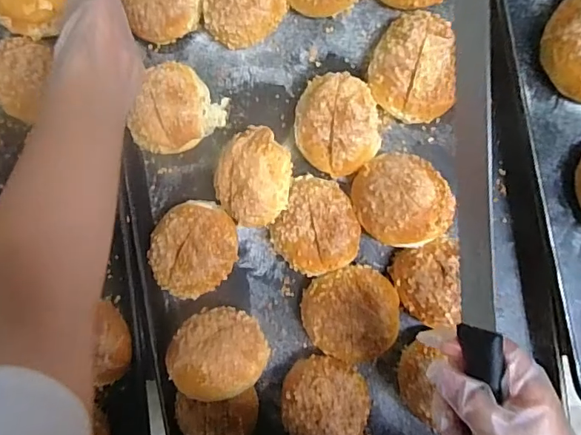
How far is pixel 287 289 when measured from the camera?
505 millimetres

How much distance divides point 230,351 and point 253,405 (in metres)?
0.082

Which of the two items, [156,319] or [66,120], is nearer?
[66,120]

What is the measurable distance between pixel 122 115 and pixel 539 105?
15.64 inches

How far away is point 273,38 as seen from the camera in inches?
20.33

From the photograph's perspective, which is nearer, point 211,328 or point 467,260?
point 467,260

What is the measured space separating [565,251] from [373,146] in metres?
0.209

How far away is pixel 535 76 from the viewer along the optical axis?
49.6 cm

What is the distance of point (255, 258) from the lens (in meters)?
0.508

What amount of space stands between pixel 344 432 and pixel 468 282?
215 millimetres

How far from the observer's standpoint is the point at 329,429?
443 mm

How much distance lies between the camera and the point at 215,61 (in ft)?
1.694

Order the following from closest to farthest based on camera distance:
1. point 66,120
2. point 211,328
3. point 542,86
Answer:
point 66,120 < point 211,328 < point 542,86

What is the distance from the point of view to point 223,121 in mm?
506

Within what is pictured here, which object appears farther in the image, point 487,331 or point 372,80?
point 372,80

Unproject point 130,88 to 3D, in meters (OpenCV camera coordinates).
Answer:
(-0.134, -0.108, 0.381)

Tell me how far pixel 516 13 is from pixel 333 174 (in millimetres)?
235

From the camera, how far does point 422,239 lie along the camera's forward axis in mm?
468

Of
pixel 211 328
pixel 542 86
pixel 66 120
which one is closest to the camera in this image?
pixel 66 120

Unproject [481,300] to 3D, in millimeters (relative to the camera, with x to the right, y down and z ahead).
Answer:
(122, 55, 320)

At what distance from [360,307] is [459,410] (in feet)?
0.501

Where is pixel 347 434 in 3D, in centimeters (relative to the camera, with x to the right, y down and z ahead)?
(5.3, 20.9, 45.1)

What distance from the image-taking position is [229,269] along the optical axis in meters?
0.485
